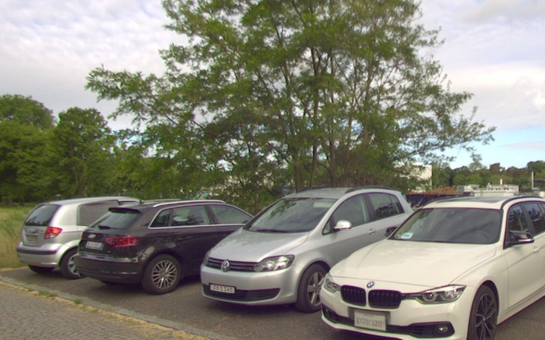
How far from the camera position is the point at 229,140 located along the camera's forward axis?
17.0m

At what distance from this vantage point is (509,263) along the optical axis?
5.22 m

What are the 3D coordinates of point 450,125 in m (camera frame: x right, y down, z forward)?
(6.80, -1.70, 19.48)

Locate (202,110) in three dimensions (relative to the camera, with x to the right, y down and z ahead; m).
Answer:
(-1.81, -1.53, 14.71)

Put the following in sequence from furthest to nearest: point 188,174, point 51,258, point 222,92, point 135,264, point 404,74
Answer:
point 404,74 → point 222,92 → point 188,174 → point 51,258 → point 135,264

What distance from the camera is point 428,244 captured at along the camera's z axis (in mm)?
5496

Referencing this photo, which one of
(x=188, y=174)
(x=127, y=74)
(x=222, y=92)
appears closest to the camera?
(x=188, y=174)

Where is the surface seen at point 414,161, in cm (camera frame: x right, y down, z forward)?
(488, -32, 1764)

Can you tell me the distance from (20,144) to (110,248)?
70472mm

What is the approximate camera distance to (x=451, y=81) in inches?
712

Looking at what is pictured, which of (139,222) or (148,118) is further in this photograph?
(148,118)

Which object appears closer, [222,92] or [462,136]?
[222,92]

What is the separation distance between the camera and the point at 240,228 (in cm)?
779

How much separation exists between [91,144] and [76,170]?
191 inches

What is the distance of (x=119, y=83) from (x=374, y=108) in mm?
7090

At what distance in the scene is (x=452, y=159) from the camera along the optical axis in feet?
53.6

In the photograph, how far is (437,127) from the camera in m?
17.6

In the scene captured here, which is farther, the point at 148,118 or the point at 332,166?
the point at 332,166

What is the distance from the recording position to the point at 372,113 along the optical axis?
14287 mm

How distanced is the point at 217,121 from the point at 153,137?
4249mm

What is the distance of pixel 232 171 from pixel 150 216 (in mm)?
5749

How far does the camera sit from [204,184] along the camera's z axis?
535 inches

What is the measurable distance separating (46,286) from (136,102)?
21.3 feet
